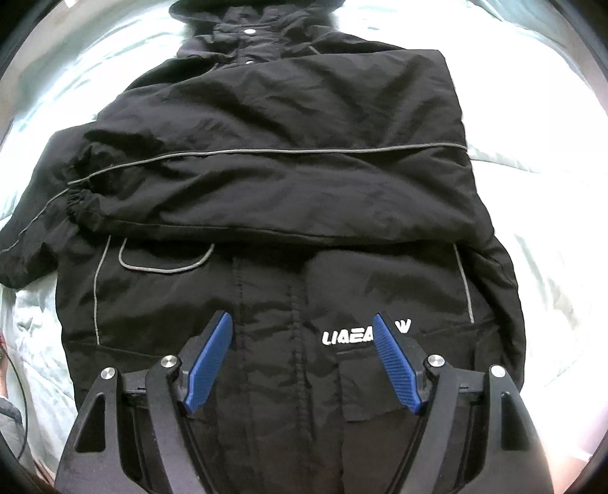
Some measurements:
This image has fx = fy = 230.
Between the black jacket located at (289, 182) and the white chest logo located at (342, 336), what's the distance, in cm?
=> ~12.9 cm
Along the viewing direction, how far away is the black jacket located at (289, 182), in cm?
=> ~19.0 cm
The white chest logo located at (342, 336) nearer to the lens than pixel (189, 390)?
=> No
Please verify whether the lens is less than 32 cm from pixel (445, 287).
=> Yes
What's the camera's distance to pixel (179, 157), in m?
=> ~0.181 m
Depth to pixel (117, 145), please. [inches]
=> ~6.7 in
